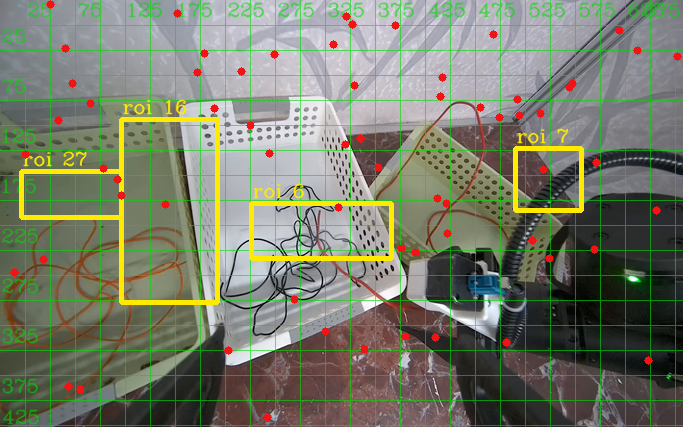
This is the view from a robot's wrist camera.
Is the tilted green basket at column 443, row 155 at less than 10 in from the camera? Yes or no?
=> No.
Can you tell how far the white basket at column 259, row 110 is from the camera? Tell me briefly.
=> Estimated at 13.7 in.
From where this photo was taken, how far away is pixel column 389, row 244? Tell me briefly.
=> Depth: 11.6 in.
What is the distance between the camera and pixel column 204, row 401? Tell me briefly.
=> Roughly 3.2 in.
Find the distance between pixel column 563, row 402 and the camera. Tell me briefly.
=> 14.1 in.
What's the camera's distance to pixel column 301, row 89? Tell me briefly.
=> Depth: 16.0 in.
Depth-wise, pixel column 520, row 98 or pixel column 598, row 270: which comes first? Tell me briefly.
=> Pixel column 598, row 270 is closer to the camera.
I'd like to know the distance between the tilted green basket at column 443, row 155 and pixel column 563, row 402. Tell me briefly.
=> Roughly 15.8 in.
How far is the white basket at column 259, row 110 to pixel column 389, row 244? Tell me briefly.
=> Looks like 10.1 in.
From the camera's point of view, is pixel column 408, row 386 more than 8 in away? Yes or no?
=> Yes.
